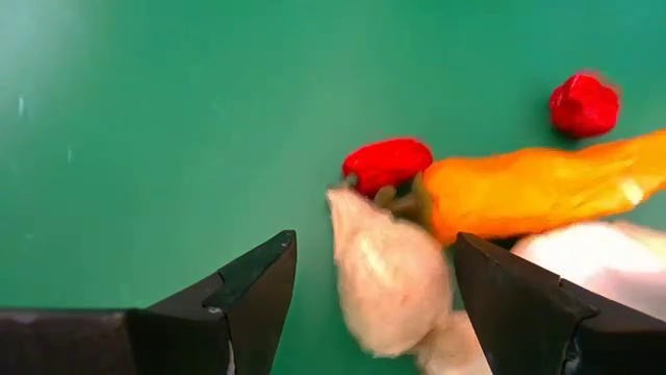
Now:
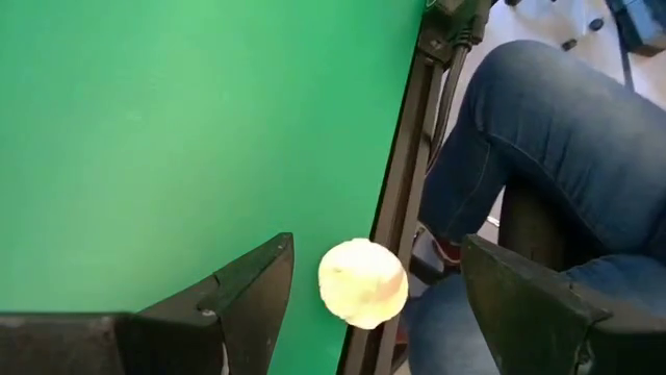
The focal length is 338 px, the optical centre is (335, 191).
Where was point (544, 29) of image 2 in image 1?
out of view
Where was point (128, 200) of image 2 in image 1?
out of view
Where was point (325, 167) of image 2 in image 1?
out of view
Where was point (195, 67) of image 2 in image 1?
out of view
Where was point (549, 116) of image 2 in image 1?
out of view
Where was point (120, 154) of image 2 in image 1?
out of view
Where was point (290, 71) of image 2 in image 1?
out of view
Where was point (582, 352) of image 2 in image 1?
on the gripper
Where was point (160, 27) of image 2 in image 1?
out of view
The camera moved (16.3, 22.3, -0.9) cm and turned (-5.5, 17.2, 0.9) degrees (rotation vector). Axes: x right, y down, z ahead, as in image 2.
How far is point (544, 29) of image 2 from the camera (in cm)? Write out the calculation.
Same point in image 1: out of view, so can't triangulate
Depth by eye ≈ 174.4 cm
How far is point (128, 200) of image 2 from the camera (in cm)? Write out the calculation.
Same point in image 1: out of view, so can't triangulate
Depth by eye ≈ 12.0 cm
